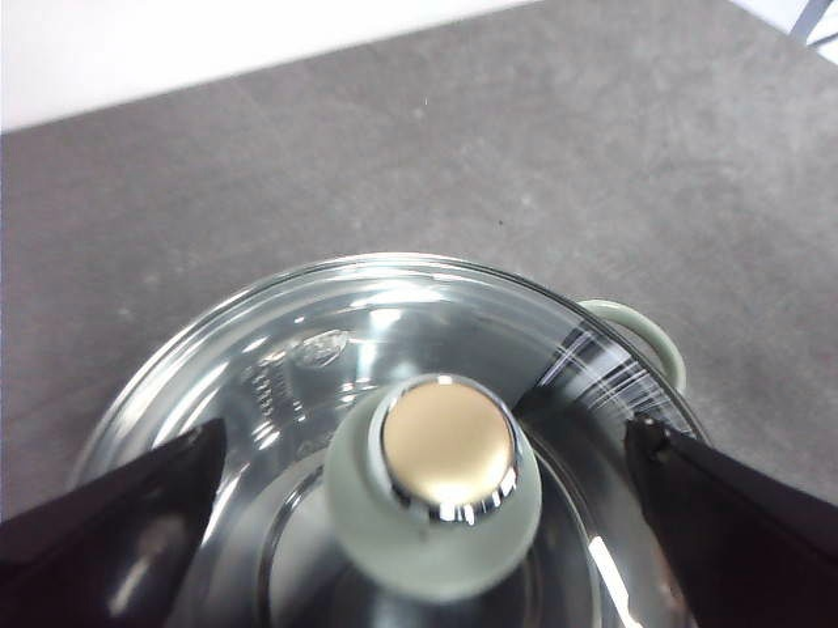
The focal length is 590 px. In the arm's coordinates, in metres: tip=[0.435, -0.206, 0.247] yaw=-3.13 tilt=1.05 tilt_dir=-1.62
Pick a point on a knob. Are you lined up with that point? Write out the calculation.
Knob: at (444, 491)
Where the gripper would land if lowered straight down: (411, 517)
Offset right in the image ≈ 0.009 m
Offset up in the image ≈ 0.005 m
Image right, in the arm's axes = (cos(yaw), sin(yaw)) = (cos(-3.13), sin(-3.13)) = (-1.000, -0.012)
Image up, in the arm's axes = (-sin(yaw), cos(yaw)) = (0.012, -1.000)
Move = offset right × image right + offset up × image up = 0.009 × (-1.000, -0.012) + 0.005 × (0.012, -1.000) = (-0.009, -0.005) m
Goal = tip + move = (0.435, -0.206) + (-0.009, -0.005) = (0.426, -0.211) m
Distance to move = √((-0.009)² + (-0.005)²) = 0.010 m
Lined up (within 0.02 m)? 0.010 < 0.02, so yes
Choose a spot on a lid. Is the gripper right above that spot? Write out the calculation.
Lid: at (316, 355)
Where the gripper would land if lowered straight down: (411, 517)
Offset right in the image ≈ -0.042 m
Offset up in the image ≈ 0.100 m
Image right, in the arm's axes = (cos(yaw), sin(yaw)) = (cos(-3.13), sin(-3.13)) = (-1.000, -0.012)
Image up, in the arm's axes = (-sin(yaw), cos(yaw)) = (0.012, -1.000)
Move = offset right × image right + offset up × image up = -0.042 × (-1.000, -0.012) + 0.100 × (0.012, -1.000) = (0.043, -0.099) m
Goal = tip + move = (0.435, -0.206) + (0.043, -0.099) = (0.478, -0.305) m
Distance to move = √(0.043² + (-0.099)²) = 0.108 m
Lined up (within 0.02 m)? 0.108 ≥ 0.02, so no
